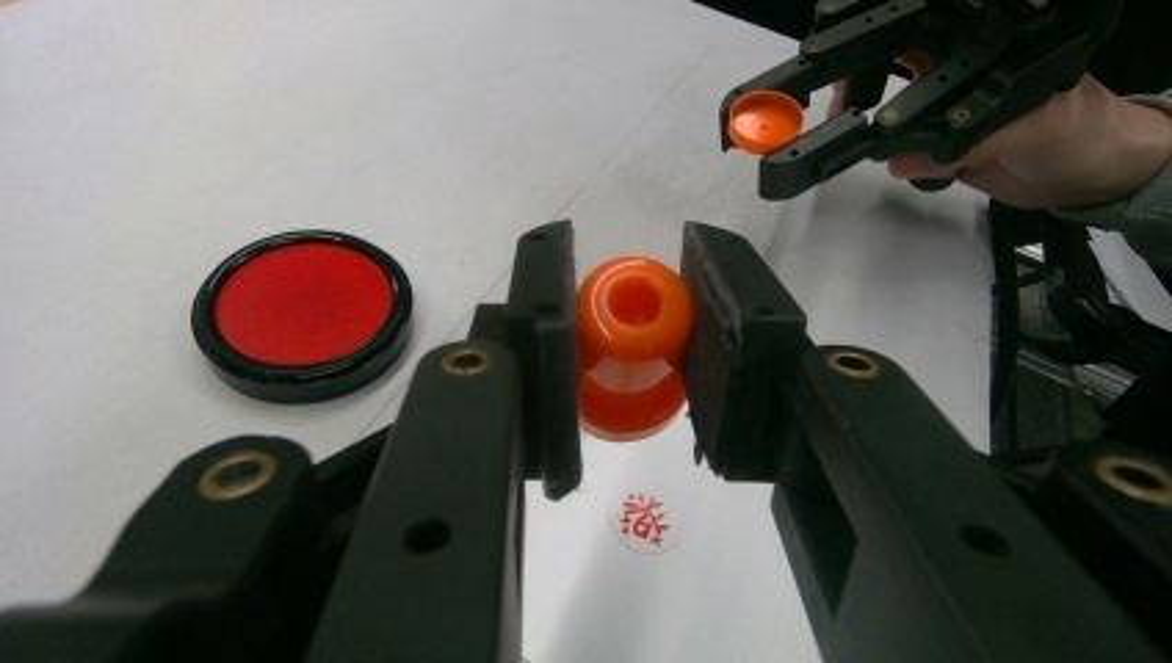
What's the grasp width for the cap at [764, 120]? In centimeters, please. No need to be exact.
3 centimeters
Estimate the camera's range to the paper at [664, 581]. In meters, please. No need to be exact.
0.17 meters
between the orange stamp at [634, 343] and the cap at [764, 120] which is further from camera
The cap
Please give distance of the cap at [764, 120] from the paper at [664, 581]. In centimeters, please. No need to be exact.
17 centimeters
